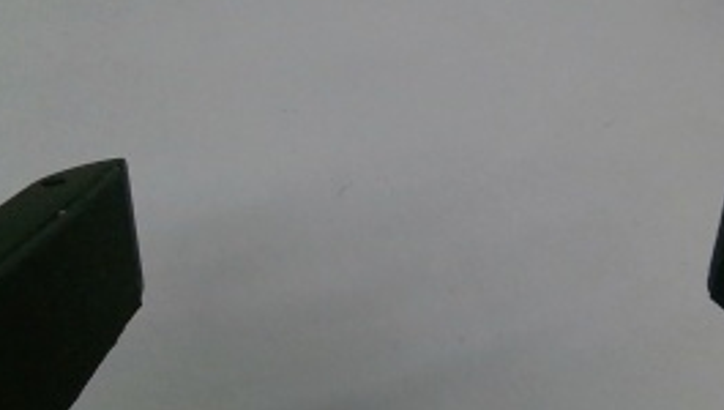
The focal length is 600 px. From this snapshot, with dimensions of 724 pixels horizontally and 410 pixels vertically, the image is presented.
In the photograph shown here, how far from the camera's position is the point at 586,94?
20.5cm

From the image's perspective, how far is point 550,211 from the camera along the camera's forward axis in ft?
0.58

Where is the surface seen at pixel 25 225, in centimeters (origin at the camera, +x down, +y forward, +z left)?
(0.2, 7.3, 4.0)

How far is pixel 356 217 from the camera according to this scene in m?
0.17

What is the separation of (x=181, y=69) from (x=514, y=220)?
111mm

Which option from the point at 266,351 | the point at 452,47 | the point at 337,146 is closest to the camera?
the point at 266,351

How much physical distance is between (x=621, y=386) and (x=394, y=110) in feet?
0.34

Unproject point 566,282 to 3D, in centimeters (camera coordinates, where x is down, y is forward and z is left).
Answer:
(2.2, 16.6, -5.8)

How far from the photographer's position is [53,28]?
0.18 m

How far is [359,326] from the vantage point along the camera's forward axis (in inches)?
5.95

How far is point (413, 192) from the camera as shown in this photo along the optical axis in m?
0.17

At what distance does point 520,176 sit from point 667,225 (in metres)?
0.05

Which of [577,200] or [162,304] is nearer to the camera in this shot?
[162,304]

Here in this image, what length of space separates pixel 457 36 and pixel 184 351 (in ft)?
0.46

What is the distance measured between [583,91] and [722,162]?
0.05 meters

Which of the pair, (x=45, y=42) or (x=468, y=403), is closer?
(x=468, y=403)

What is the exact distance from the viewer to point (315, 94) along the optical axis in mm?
187

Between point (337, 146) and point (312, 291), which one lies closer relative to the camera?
point (312, 291)

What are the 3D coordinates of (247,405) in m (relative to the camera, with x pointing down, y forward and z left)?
(0.045, 0.138, 0.026)

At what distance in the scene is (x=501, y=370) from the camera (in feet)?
0.49

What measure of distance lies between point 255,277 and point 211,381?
0.03m

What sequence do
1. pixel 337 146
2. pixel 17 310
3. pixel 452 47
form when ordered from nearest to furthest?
pixel 17 310, pixel 337 146, pixel 452 47

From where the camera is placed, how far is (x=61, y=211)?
0.08 meters
